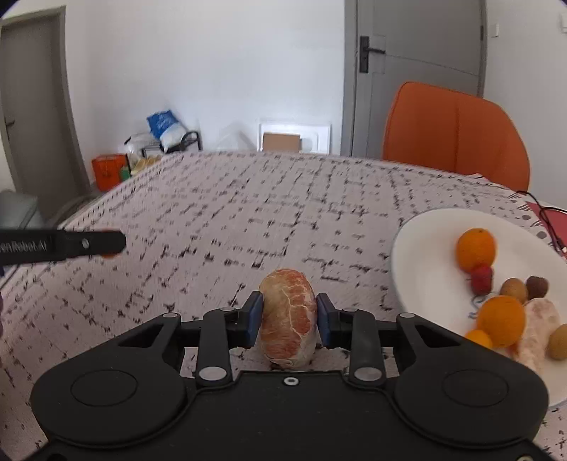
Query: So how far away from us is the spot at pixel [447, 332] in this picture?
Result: About 71 millimetres.
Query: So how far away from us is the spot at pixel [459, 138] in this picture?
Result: About 593 millimetres.
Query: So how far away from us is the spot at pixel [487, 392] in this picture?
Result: About 40 millimetres.
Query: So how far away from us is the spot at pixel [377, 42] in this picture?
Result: About 1164 millimetres.
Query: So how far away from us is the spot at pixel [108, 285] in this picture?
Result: About 196 millimetres.
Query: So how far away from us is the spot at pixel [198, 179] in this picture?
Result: About 374 millimetres.
